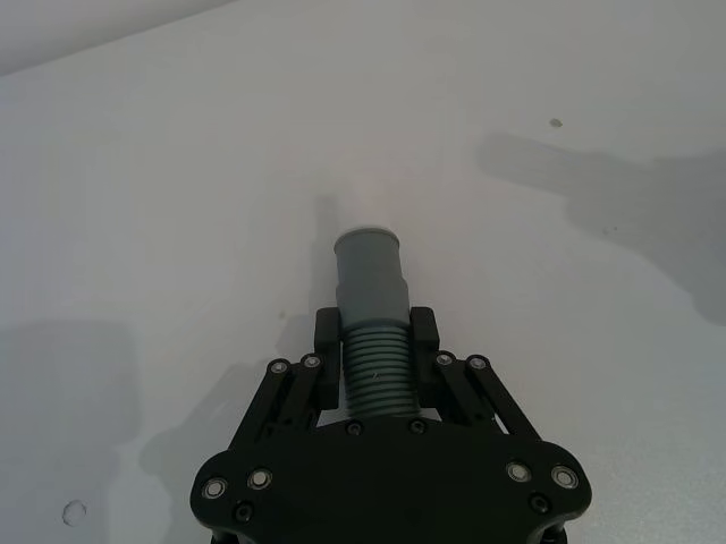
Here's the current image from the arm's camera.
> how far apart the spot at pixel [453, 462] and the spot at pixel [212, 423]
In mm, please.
~110 mm.
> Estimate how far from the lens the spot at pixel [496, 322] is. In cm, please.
~17.1 cm.
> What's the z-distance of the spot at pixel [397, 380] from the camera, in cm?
~14.2 cm.
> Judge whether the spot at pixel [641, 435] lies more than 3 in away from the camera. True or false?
True.
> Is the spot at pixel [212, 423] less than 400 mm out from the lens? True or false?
True.
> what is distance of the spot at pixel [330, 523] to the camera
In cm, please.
~8.9 cm.
